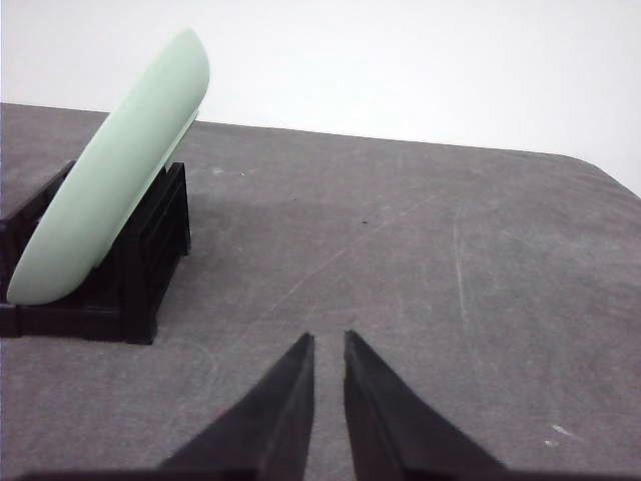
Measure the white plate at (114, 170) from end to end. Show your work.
Real span ≈ 17.3 cm
Endpoints: (28, 304), (199, 41)
Apparent span = √((199 - 28)² + (304 - 41)²) = 314 px
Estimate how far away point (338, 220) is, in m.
0.46
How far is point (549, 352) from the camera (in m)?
0.32
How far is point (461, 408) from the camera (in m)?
0.27
